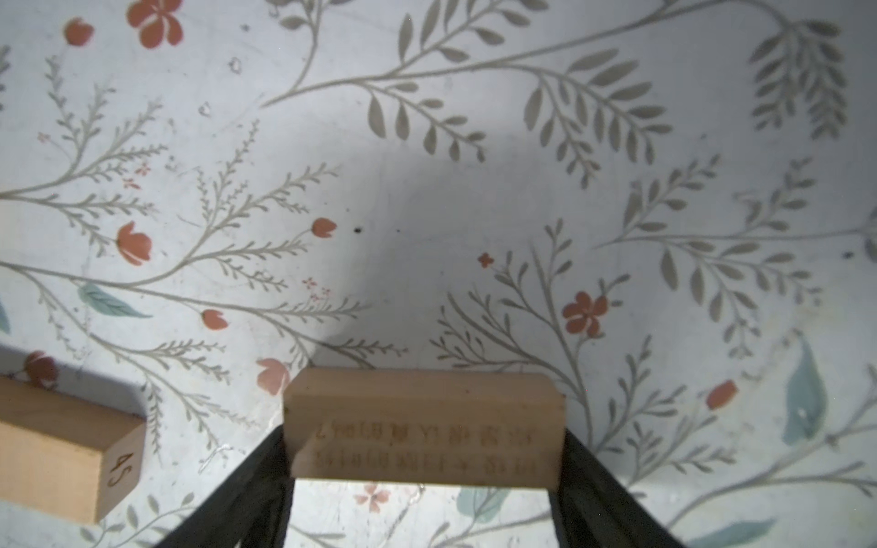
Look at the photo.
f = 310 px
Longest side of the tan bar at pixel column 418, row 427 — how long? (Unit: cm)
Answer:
7.4
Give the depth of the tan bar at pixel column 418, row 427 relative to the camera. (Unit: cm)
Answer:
8.1
